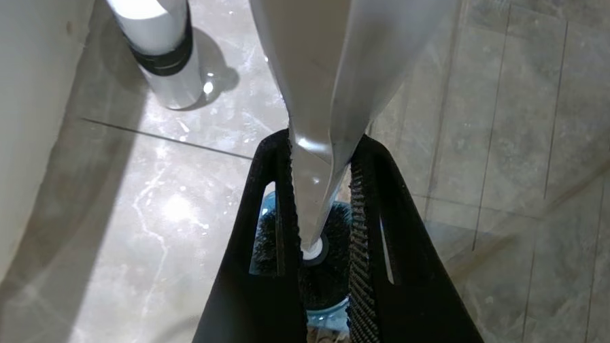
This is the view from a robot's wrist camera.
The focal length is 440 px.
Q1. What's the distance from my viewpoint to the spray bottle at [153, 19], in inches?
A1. 12 in.

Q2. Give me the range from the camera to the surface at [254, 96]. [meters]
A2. 0.54 m.

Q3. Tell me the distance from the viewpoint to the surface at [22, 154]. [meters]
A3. 0.43 m.

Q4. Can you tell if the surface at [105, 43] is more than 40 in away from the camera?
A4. Nope.

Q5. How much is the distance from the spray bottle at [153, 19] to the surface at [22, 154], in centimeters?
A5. 23 cm.

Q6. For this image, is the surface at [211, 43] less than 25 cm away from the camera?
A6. Nope.

